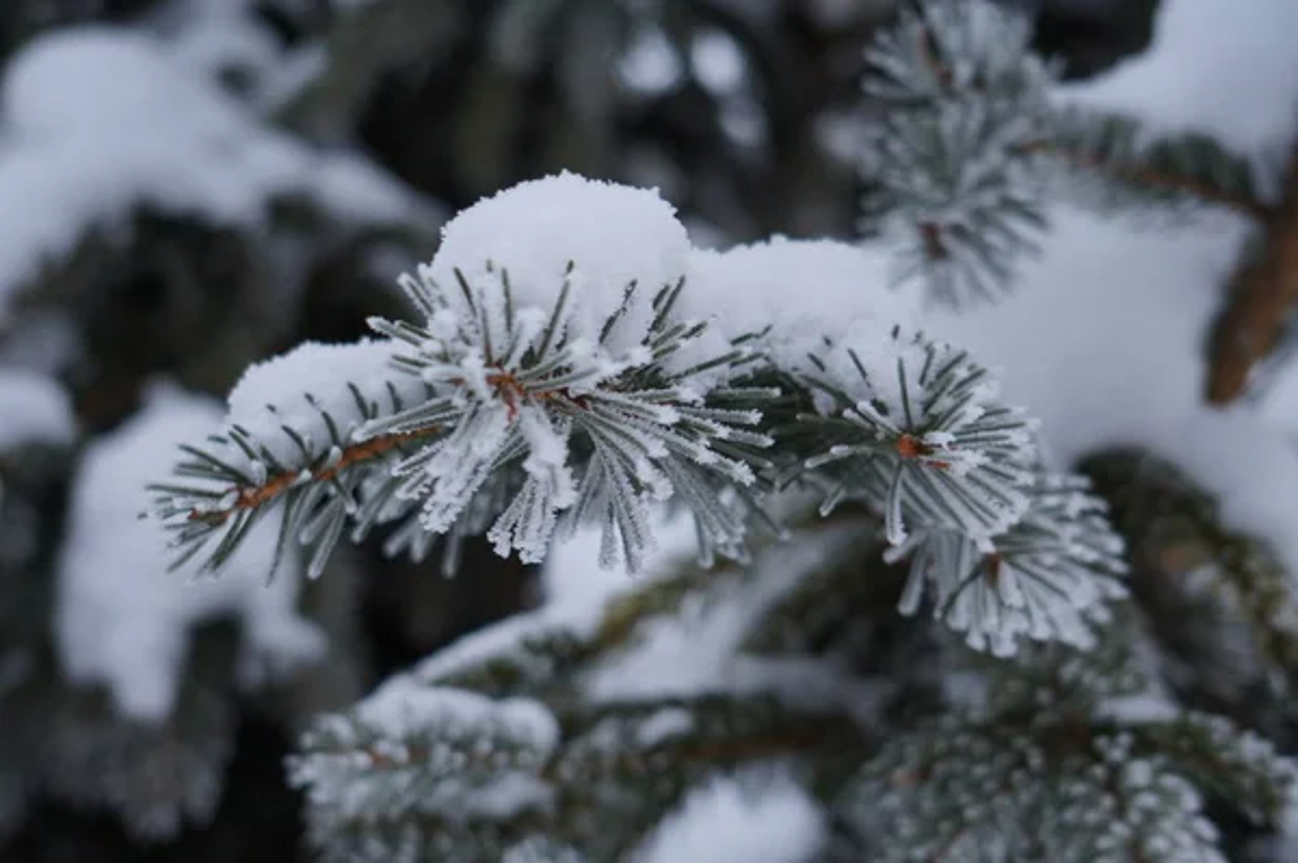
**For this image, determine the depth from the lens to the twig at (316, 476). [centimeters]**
25.1

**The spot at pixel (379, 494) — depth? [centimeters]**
27.0

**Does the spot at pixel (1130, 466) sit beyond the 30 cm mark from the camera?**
yep

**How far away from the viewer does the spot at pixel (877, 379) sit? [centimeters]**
25.6

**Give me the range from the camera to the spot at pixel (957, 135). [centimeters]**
32.6

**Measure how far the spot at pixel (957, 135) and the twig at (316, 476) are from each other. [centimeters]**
15.1

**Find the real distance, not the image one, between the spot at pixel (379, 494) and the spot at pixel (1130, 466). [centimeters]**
18.0

